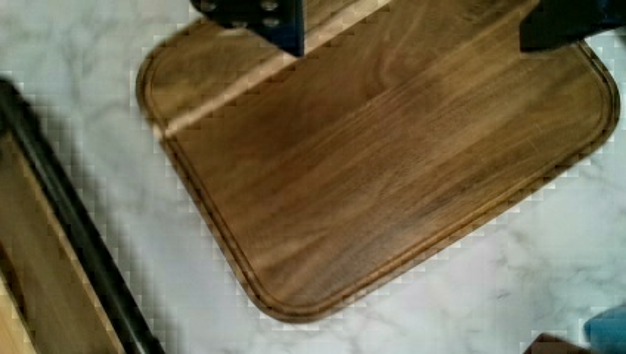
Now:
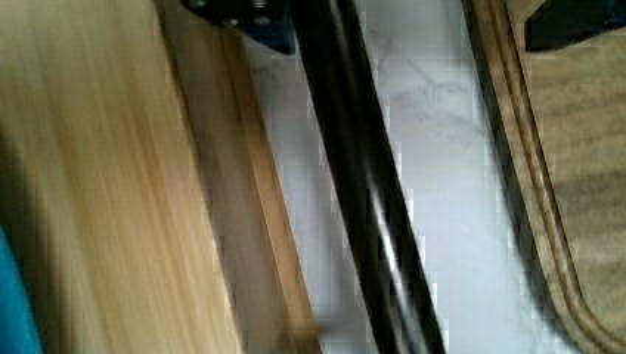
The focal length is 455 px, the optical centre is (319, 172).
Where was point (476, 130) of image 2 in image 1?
[198, 221]
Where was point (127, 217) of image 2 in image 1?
out of view
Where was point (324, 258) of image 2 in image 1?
hidden
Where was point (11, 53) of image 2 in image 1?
out of view
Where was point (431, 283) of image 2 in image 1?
[198, 309]
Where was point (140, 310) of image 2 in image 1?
out of view
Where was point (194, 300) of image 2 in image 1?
[14, 334]
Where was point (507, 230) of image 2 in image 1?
[228, 267]
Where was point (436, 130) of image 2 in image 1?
[178, 228]
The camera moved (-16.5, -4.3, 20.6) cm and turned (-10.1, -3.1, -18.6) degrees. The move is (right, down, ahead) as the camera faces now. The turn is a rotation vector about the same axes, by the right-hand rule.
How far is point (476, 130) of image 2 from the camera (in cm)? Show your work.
Match in image 1: (198, 221)
Lens distortion: small
Corrected for the turn = (198, 221) rotated by (10.1, 3.1, 18.6) degrees = (227, 105)
Disparity in x = 227 - 476 = -249 px
Pixels from centre = 227 - 319 = -92 px
Depth = (focal length * move right - pixels from centre * move ahead) / disparity = (455 * (-16.5) - (-92) * 20.6) / (-249) = (-7507.5 - (-1895.2)) / (-249) = -5612.3 / (-249) = 22.5 cm
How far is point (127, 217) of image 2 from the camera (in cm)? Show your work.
Match in image 1: out of view, so can't triangulate
Depth ≈ 10.5 cm
